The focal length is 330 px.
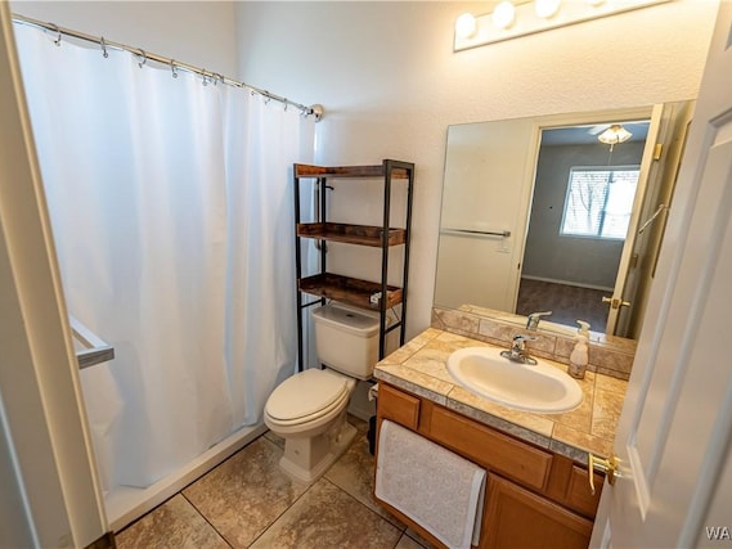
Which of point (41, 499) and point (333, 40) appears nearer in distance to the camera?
point (41, 499)

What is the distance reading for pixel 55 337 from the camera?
1.23ft

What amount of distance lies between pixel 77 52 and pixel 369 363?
5.66ft

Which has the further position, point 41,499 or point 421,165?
point 421,165

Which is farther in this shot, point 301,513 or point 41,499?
point 301,513

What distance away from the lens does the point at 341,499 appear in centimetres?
162

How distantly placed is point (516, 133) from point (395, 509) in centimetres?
166

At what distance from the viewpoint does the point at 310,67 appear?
1911 mm

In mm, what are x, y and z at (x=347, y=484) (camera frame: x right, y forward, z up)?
(-91, 1706, -1073)

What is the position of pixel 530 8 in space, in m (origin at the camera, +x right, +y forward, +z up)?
(0.62, 1.26, 1.00)

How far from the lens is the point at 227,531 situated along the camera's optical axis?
1448mm

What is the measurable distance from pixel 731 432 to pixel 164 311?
172cm

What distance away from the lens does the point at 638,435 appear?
623mm

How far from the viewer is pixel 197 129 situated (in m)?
1.47

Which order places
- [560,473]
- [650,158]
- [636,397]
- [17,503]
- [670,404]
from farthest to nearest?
[650,158] > [560,473] > [636,397] > [670,404] > [17,503]

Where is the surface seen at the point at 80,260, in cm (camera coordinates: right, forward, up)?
(-107, 126, 5)

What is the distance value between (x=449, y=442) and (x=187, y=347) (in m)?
1.26

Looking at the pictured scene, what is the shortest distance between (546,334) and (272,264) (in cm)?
143

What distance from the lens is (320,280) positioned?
6.76ft

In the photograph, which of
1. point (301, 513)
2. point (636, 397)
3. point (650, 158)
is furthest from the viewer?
point (301, 513)

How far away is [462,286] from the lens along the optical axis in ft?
5.38

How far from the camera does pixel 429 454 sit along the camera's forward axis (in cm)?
122

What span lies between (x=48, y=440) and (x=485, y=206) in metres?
1.55
